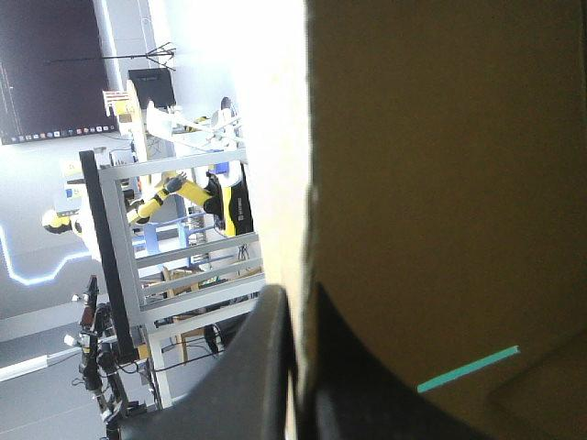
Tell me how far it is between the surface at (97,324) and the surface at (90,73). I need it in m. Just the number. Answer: 3.600
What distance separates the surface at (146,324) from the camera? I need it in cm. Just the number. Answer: 214.9
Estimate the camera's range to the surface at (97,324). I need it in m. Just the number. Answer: 2.385
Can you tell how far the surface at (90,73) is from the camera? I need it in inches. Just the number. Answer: 200.3
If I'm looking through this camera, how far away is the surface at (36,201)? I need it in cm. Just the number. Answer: 503.0
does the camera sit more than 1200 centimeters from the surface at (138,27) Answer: no
